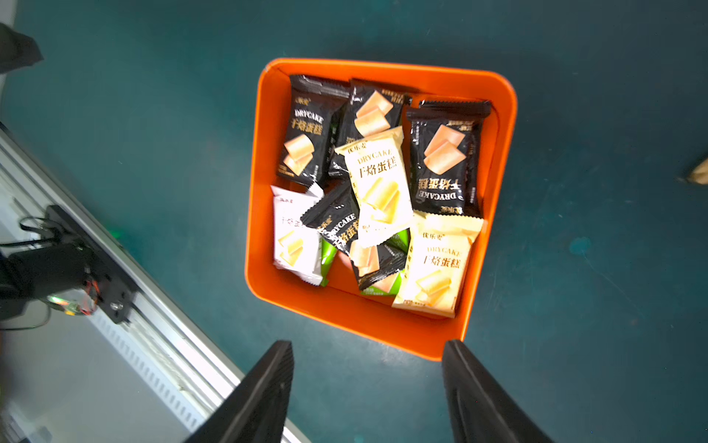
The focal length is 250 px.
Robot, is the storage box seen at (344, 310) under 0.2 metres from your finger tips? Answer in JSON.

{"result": true}

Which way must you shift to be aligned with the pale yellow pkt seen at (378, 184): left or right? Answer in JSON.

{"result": "right"}

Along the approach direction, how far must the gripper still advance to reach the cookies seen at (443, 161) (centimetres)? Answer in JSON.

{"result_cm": 12.4}

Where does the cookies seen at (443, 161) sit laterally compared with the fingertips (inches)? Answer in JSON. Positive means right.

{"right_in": 2.4}

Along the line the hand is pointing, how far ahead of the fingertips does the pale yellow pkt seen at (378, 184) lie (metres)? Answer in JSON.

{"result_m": 0.116}

